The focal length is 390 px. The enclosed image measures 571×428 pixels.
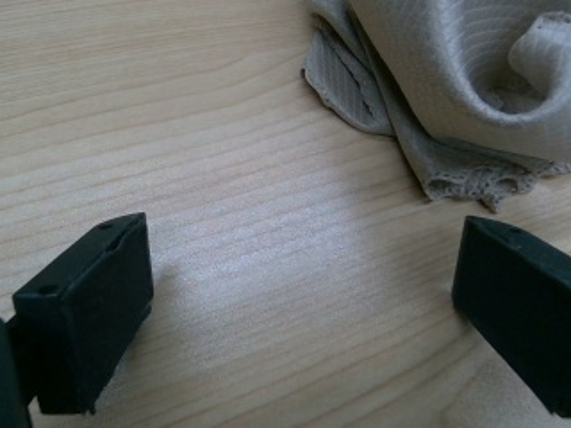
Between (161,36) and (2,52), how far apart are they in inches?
2.36

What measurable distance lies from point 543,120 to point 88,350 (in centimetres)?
9.7

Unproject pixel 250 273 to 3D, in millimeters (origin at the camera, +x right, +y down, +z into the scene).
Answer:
(-9, 16, 103)

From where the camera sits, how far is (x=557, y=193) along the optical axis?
12.1 centimetres

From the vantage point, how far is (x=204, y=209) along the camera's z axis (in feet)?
0.368

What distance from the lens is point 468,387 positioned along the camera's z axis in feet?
0.303

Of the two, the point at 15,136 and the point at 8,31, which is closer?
the point at 15,136

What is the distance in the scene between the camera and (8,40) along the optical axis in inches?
5.66

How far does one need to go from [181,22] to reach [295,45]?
4.7 cm

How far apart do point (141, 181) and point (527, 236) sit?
0.100m

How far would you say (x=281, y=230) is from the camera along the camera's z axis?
0.361ft

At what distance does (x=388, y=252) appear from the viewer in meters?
0.108

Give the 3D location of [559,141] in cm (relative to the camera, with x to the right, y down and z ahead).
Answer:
(6.2, -1.6, 9.0)

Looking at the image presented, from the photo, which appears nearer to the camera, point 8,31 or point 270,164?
point 270,164

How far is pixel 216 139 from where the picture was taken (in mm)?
125

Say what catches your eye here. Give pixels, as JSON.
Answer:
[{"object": "crumpled beige cloth", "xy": [477, 84]}]

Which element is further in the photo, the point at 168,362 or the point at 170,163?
the point at 170,163

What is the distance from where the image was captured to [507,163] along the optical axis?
4.52 inches
